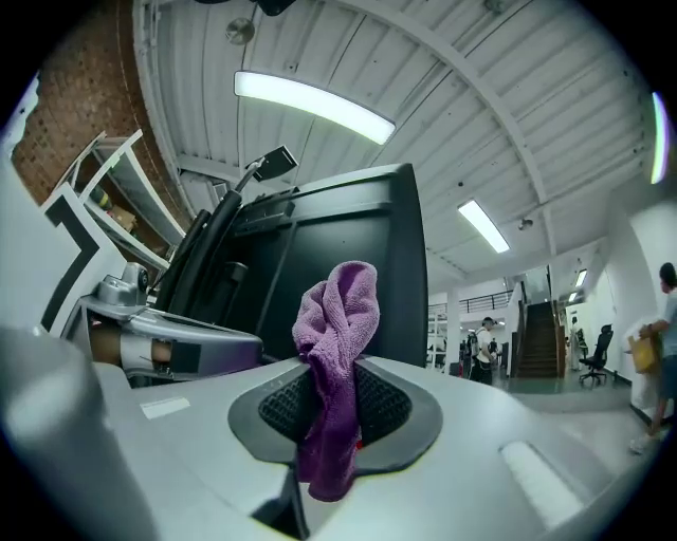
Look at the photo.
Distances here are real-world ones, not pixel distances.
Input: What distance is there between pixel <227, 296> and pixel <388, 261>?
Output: 15.5 in
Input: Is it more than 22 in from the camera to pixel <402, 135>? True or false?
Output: true
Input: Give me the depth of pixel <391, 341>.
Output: 8.2 in
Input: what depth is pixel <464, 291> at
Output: 137.7 in
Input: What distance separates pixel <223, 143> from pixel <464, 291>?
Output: 216.6 in
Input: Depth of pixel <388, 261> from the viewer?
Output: 10.4 in
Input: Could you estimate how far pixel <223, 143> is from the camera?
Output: 53.8 in
